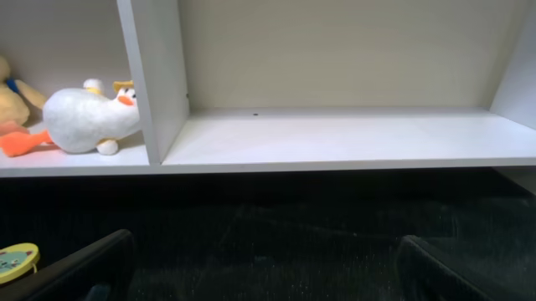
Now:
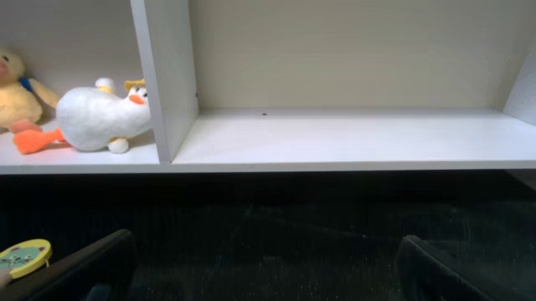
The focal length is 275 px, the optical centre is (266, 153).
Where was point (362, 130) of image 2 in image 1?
[352, 129]
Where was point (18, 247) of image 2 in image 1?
[5, 251]
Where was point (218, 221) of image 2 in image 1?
[209, 222]
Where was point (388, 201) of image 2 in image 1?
[378, 199]
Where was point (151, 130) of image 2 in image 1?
[140, 132]
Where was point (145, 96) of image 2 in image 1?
[134, 97]
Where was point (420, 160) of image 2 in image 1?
[409, 159]
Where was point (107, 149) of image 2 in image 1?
[96, 150]
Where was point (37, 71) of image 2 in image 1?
[23, 72]
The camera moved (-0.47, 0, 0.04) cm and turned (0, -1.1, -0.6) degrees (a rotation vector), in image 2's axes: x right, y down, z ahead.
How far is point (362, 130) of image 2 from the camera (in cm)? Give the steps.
Match in image 1: (352, 129)
Lens distortion: small
Corrected for the turn = (352, 129) rotated by (0, 1.1, 0.6) degrees = (358, 130)
Shift in x = 358 − 362 = -4 px, too small to triangulate
Depth by eye ≈ 40.4 cm
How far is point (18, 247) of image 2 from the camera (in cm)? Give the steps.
Match in image 1: (5, 251)
Lens distortion: small
Corrected for the turn = (5, 251) rotated by (0, 1.1, 0.6) degrees = (14, 247)
Shift in x = 14 − 18 = -4 px, too small to triangulate
Depth by eye ≈ 30.8 cm
